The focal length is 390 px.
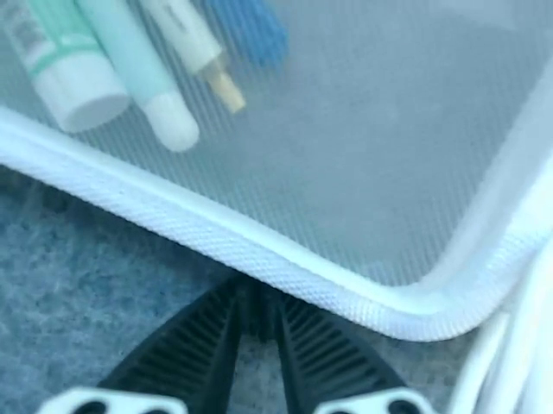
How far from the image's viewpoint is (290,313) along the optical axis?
0.354 feet

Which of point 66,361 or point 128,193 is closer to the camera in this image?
point 128,193

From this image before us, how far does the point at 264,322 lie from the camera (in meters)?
0.12

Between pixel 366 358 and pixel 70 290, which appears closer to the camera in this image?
pixel 366 358

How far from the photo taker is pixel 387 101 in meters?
0.11

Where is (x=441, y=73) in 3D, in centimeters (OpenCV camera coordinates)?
(4.4, -3.8, 11.0)

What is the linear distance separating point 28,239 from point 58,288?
0.02 meters

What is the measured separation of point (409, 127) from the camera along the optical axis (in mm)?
113

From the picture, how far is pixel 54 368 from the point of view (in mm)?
127

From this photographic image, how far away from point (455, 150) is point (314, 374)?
74mm

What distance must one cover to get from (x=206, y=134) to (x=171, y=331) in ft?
0.18

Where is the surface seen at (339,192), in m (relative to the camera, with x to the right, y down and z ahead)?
(0.016, -0.004, 0.116)

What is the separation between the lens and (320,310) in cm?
11.0

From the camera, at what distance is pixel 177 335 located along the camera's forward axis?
95 mm

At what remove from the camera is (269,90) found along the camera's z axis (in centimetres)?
11.2

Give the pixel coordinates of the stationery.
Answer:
(130, 78)

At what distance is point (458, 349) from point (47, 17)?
149 millimetres
